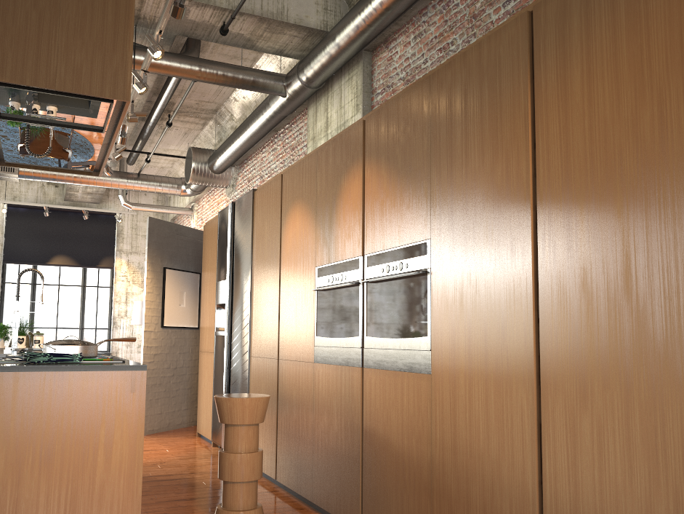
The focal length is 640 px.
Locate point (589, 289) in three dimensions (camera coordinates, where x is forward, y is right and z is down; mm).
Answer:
(2698, 1035, 136)

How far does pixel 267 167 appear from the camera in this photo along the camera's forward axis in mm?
9756

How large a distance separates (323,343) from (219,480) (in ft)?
6.87

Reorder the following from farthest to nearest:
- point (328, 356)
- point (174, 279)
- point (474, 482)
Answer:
point (174, 279) → point (328, 356) → point (474, 482)

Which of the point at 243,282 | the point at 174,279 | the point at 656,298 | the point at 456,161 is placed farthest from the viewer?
the point at 174,279

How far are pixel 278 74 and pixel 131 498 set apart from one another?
5.69m

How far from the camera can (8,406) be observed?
8.80ft

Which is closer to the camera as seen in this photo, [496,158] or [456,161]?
[496,158]

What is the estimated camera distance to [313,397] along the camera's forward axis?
5.27 metres

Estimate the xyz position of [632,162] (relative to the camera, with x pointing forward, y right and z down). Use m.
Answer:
(2.55, 1.14, -0.37)

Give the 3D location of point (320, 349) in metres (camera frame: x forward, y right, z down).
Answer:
(5.21, -0.18, 0.75)

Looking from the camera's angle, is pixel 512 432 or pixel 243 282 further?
pixel 243 282

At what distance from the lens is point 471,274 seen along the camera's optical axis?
3.45 meters

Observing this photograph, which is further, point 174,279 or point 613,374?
point 174,279

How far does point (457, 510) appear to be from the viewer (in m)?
3.42

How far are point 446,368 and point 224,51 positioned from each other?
261 inches

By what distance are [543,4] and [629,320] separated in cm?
156

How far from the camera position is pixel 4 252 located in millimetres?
15048

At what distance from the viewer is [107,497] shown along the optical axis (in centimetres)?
281

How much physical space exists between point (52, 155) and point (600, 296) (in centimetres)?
333

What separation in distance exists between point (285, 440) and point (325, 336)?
127cm

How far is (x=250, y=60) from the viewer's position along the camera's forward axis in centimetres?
911

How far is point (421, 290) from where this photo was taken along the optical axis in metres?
3.90
